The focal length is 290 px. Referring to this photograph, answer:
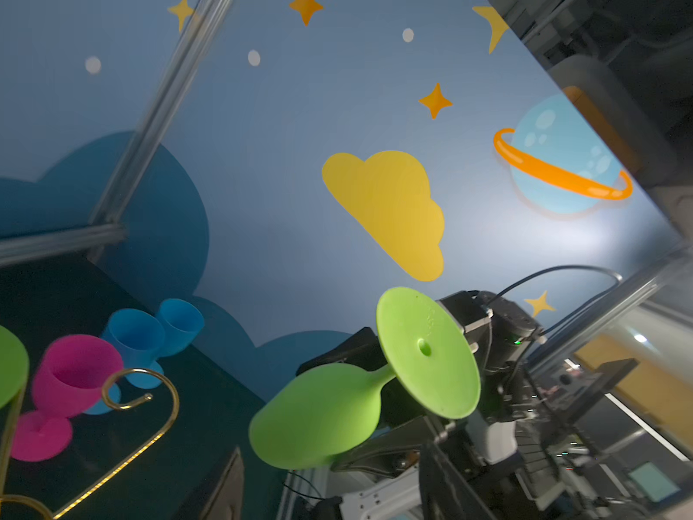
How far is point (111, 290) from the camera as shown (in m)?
0.659

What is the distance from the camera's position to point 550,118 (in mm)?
626

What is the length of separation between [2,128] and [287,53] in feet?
1.536

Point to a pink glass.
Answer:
[74,378]

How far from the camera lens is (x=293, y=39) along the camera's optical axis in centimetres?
60.7

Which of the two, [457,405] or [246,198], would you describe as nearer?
[457,405]

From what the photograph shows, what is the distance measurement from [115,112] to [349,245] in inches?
20.52

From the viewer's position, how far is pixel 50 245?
55.6cm

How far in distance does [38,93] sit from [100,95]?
0.321 ft

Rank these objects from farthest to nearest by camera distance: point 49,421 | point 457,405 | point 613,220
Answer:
point 613,220 > point 49,421 > point 457,405

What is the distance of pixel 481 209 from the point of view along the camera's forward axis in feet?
2.194

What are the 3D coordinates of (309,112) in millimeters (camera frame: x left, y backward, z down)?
(79, -634, -283)

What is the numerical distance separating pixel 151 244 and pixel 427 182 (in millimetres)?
679

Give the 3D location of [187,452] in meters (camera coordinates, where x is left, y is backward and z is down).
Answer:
(0.305, -0.511, 0.343)

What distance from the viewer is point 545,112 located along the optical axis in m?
0.624

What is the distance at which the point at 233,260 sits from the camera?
2.348ft

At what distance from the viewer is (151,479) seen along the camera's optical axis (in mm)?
441

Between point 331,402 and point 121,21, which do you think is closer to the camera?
point 331,402
